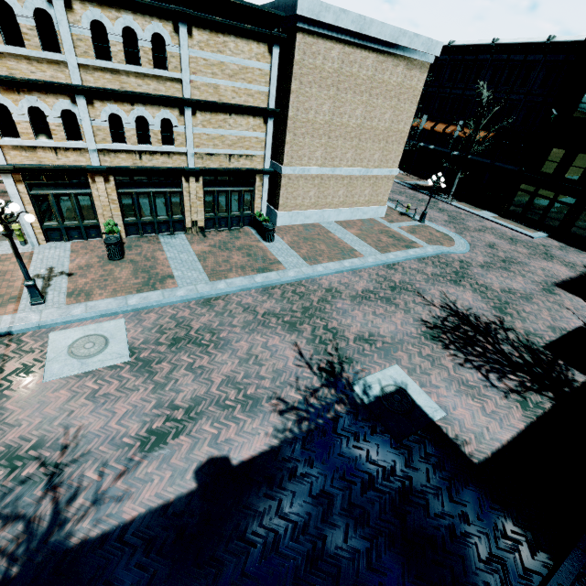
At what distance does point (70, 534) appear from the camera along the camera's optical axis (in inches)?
213

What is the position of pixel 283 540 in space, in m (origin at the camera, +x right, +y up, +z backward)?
(-0.19, -4.85, -5.74)

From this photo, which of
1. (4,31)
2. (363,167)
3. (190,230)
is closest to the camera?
(4,31)

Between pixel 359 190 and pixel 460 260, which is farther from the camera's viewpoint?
pixel 359 190

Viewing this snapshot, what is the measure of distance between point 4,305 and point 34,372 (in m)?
3.56

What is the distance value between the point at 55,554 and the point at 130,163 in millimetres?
13341

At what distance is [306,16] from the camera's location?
13.0m

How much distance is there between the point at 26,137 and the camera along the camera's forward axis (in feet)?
36.1

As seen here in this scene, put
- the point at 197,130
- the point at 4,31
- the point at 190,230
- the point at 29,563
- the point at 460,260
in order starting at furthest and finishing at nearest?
the point at 460,260 > the point at 190,230 > the point at 197,130 > the point at 4,31 > the point at 29,563

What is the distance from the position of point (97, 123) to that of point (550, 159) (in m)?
31.5

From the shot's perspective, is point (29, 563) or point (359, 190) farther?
point (359, 190)

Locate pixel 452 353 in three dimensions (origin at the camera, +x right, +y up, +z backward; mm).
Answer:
(5943, -2265, -10898)

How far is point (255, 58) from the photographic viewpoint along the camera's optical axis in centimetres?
1309

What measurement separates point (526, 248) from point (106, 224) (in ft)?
87.8

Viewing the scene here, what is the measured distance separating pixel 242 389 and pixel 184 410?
160 cm

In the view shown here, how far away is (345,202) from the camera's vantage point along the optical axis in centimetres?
2025

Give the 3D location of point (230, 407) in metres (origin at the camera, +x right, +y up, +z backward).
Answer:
(-1.70, -3.11, -7.92)

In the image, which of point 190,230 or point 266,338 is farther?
point 190,230

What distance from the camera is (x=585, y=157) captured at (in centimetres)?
2212

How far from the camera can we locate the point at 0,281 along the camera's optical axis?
10.7 meters

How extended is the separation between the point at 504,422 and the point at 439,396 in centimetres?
185

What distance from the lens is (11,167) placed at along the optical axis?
10977 mm

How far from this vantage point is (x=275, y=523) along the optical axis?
19.5 ft
